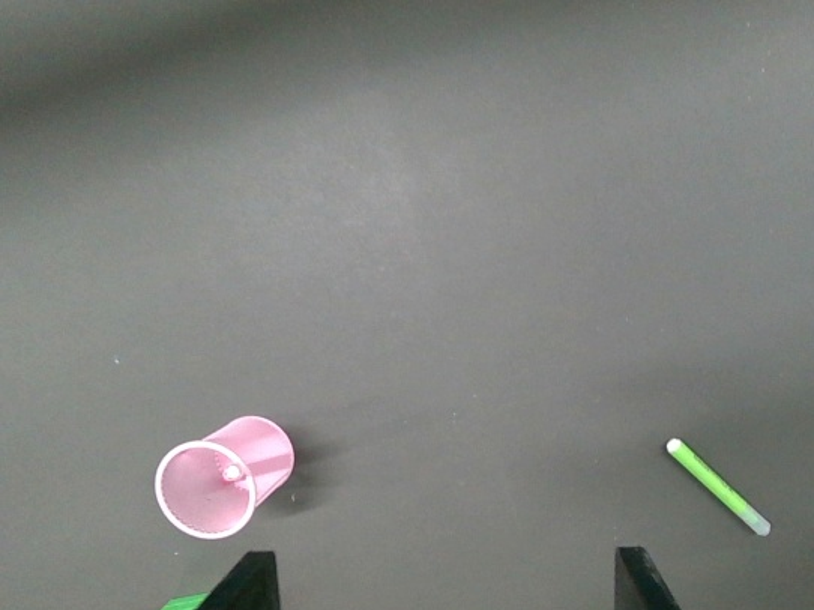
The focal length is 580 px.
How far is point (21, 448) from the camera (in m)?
0.62
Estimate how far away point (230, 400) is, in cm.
59.2
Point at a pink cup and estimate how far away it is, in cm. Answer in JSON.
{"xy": [212, 481], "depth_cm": 57.7}
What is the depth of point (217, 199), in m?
0.56
